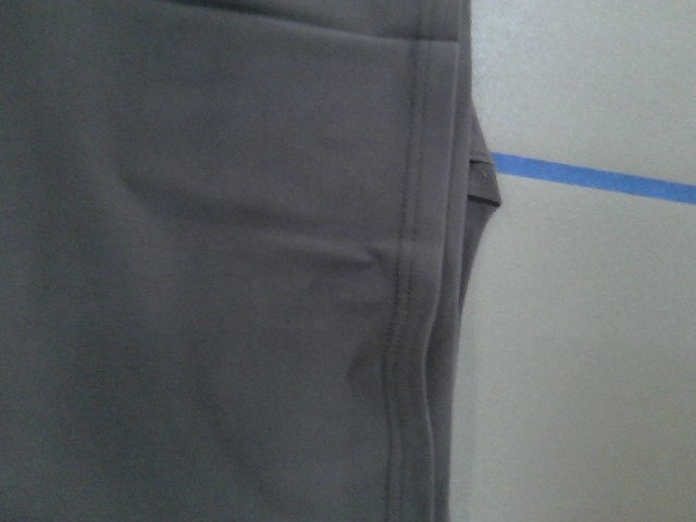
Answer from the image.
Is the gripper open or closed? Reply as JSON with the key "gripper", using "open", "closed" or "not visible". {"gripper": "not visible"}
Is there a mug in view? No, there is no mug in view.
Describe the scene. A piece of dark grey fabric with stitching along its edge covers the left side of the view, with a few creases in it. It lies on a pale, plain surface. A strip of blue runs across that surface on the right, meeting the fabric's edge.
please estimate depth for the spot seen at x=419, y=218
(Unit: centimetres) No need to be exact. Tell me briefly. Looks like 24 cm.
